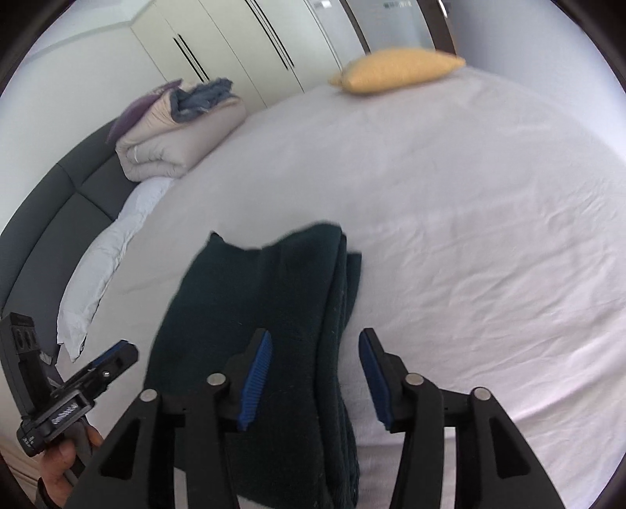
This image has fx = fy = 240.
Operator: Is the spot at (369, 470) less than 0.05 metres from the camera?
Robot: no
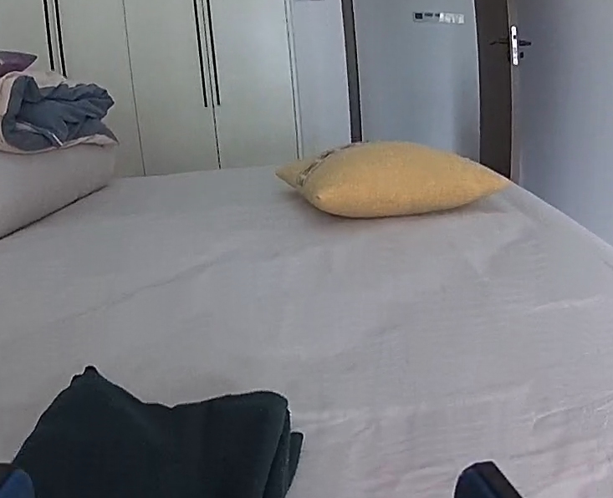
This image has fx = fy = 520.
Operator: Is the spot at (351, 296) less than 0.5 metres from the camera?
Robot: no
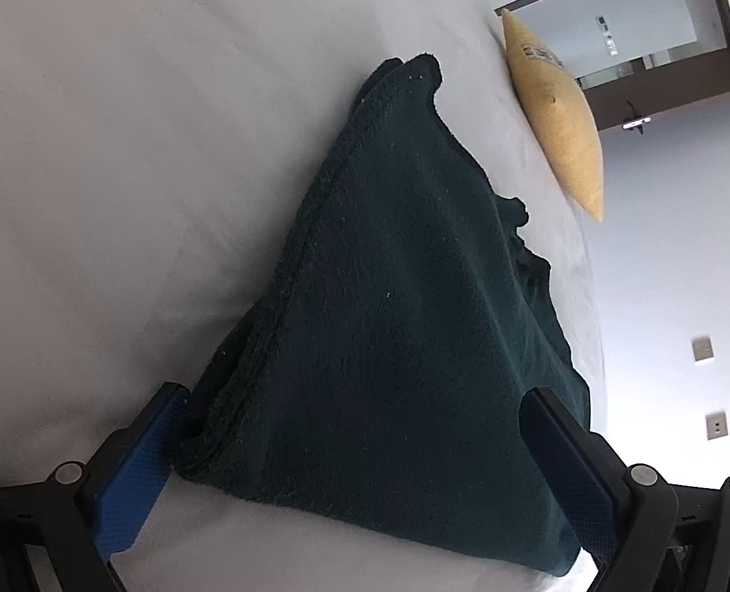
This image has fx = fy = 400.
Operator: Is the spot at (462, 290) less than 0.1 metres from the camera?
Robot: no
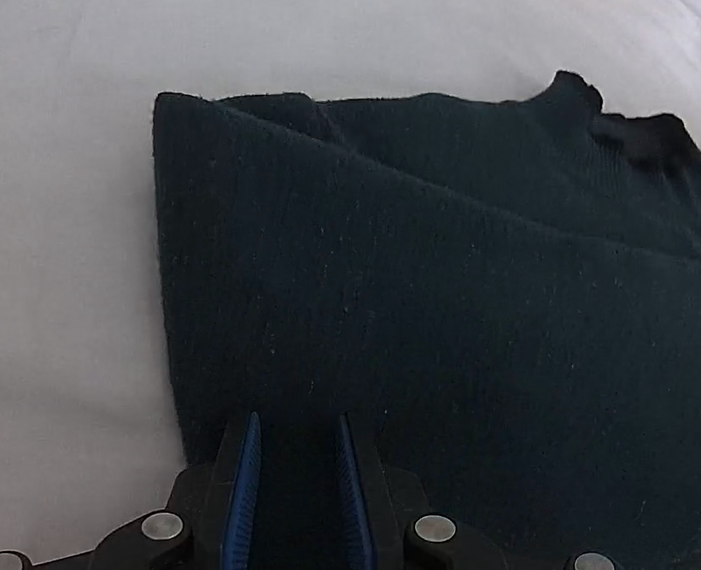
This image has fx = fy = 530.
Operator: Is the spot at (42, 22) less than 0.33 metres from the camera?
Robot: yes
